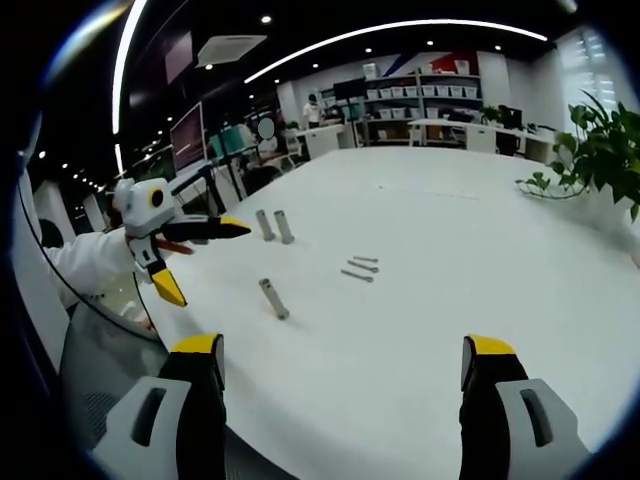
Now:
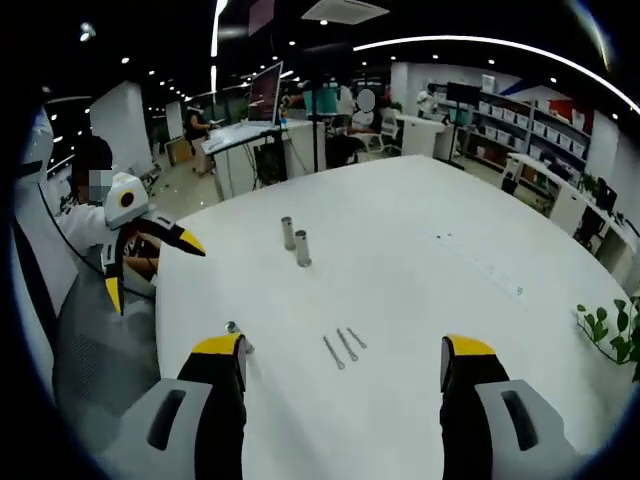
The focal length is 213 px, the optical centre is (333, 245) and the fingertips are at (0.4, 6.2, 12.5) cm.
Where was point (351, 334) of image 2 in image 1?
[360, 259]
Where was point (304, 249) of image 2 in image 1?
[286, 227]
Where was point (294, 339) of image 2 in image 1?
[318, 283]
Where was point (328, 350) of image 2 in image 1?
[349, 275]
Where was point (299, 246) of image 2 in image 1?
[281, 225]
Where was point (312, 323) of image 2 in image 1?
[324, 266]
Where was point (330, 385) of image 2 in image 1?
[362, 302]
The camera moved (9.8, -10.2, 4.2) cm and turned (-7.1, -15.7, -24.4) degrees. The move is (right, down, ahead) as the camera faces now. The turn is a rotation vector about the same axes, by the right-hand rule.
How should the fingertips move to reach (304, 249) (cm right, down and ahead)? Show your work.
Same point in image 1: (286, 227)
Lens distortion: small
Corrected for the turn = (286, 227) rotated by (7.1, 15.7, 24.4) degrees = (360, 195)
Shift in x = 360 - 304 = 56 px
Pixels from centre = 360 - 333 = 27 px
Depth = (focal length * move right - pixels from centre * move ahead) / shift = (213 * 9.8 - 27 * 4.2) / 56 = (2087.4 - 113.4) / 56 = 1974 / 56 = 35.2 cm
Right of the camera = (x - centre x) * depth / focal length = (304 - 333) * 35.2 / 213 = -4.8 cm
Down from the camera = (y - centre y) * depth / focal length = (249 - 245) * 35.2 / 213 = 0.7 cm
From the fingertips = (right, down, depth) - fingertips = (-4.8, 0.7, 35.2) - (0.4, 6.2, 12.5) = (-5.2, -5.5, 22.7) cm
If I closed now, would that point be between the fingertips? no
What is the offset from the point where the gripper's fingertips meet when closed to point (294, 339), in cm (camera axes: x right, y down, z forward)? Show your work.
Same point in image 1: (318, 283)
Lens distortion: too large to triangulate
Depth: about 26.0 cm
Right of the camera: about -5.1 cm
Down from the camera: about 12.5 cm
From the fingertips = (right, down, depth) - fingertips = (-5.1, 12.5, 26.0) - (0.4, 6.2, 12.5) = (-5.5, 6.3, 13.5) cm
If I closed now, would that point be between the fingertips? no
